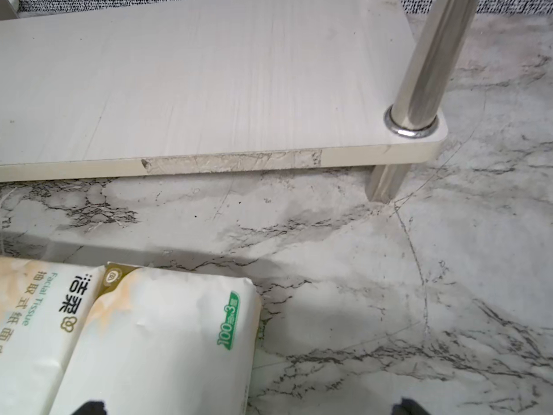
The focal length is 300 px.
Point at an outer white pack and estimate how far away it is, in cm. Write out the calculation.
Location: (162, 357)
Edges: (60, 386), (243, 413)
Span in pixels = sqrt((243 - 60)**2 + (413 - 386)**2) = 185 px
True span ~ 9.1 cm
Distance = focal length * true span / span in pixels = 300 * 9.1 / 185 = 14.8 cm
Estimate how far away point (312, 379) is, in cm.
18.7
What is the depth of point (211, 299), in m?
0.158
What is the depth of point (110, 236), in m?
0.257
